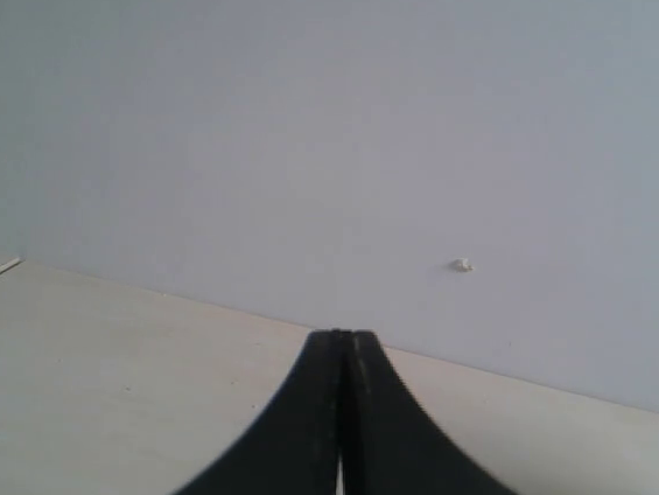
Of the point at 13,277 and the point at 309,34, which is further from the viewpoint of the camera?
the point at 13,277

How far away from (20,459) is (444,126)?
1.546 feet

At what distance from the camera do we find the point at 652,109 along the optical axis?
568 millimetres

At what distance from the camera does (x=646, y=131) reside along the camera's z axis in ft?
1.894

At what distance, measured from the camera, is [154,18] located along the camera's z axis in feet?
1.901

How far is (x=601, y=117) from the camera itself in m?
0.576

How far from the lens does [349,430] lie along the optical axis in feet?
0.315

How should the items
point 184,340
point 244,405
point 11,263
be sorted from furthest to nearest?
point 11,263, point 184,340, point 244,405

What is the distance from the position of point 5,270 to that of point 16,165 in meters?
0.126

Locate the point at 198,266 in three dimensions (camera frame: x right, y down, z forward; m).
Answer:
(-0.157, 0.023, 0.695)

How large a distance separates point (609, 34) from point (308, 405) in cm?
57.9

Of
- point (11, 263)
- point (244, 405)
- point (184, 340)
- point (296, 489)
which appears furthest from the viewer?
point (11, 263)

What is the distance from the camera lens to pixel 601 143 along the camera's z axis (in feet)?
1.925

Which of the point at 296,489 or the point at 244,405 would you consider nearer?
the point at 296,489

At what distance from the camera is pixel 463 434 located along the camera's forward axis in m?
0.576

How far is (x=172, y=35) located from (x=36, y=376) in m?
0.349

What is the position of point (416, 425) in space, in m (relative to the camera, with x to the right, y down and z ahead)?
(0.012, 0.025, 0.082)

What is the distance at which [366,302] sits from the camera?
693mm

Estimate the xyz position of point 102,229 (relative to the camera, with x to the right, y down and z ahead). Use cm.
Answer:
(-26.9, -2.2, 68.8)

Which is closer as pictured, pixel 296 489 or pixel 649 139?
pixel 296 489

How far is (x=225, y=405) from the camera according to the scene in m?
0.534

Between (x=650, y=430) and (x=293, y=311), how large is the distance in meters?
0.432
